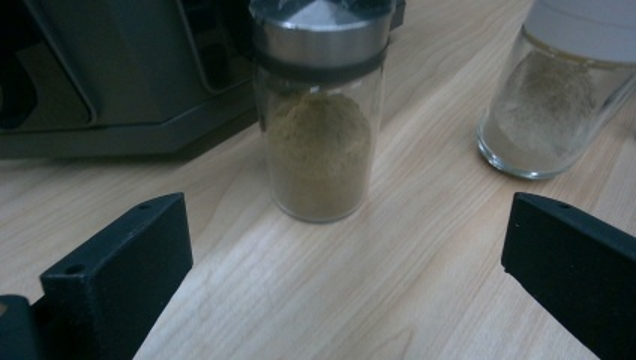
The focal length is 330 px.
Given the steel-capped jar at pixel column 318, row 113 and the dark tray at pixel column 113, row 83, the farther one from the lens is the dark tray.
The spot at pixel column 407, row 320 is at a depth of 145 millimeters.
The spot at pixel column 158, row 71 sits 154 millimeters from the camera.
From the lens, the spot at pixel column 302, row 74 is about 121 millimeters away.
